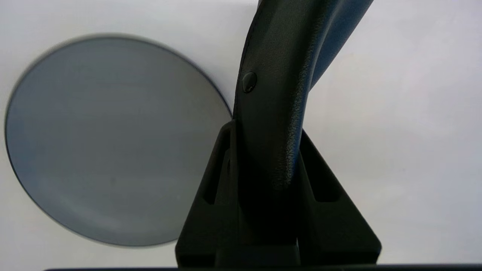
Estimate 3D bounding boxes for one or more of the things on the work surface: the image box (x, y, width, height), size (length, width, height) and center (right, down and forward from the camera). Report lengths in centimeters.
gray round plate: [5, 37, 225, 208], [21.6, 18.5, 2.3], [-12.9, 1.2, 25.0] cm

